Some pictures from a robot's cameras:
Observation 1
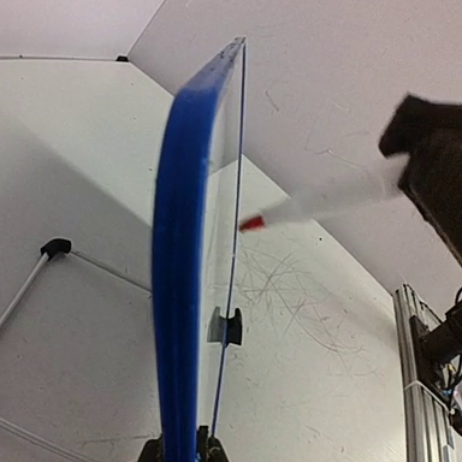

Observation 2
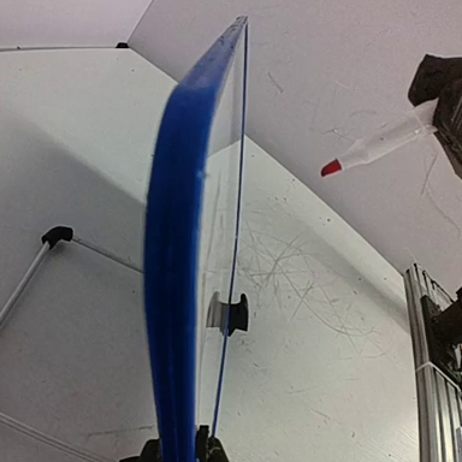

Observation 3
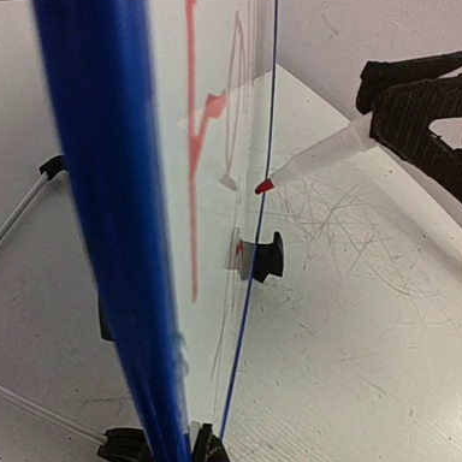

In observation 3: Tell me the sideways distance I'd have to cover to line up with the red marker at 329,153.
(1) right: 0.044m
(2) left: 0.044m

(1)

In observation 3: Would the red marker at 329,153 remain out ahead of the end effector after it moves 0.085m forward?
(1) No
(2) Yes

(1)

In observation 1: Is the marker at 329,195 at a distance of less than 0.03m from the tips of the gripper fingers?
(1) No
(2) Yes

(1)

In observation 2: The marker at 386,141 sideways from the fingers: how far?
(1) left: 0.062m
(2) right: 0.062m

(2)

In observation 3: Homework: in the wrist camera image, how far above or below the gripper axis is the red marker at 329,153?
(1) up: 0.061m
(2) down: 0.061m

(1)

